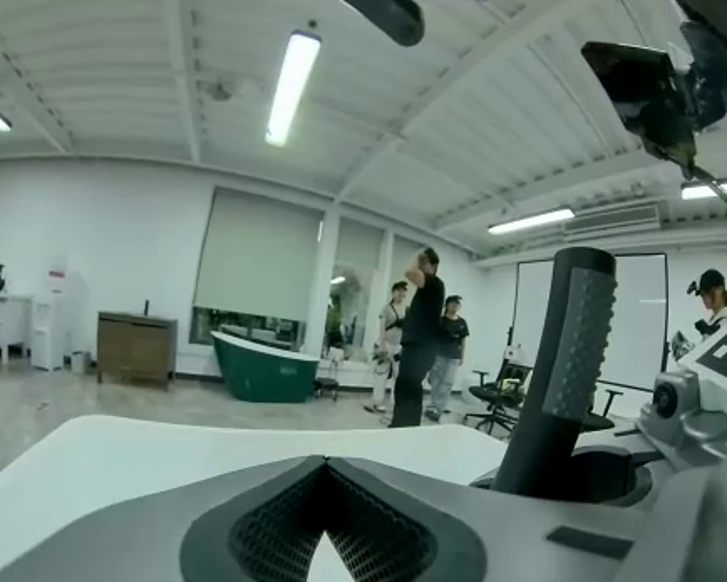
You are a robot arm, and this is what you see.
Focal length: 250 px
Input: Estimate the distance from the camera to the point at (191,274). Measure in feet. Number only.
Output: 8.8
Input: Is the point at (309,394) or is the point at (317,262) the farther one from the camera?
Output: point at (317,262)
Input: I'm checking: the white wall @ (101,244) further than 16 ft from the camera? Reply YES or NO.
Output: NO
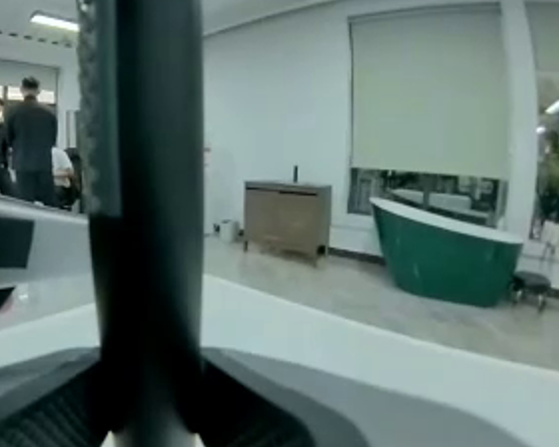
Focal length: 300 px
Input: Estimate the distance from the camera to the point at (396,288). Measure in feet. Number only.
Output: 8.8
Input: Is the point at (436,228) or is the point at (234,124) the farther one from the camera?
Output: point at (234,124)
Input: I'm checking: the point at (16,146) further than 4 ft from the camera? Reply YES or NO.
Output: YES
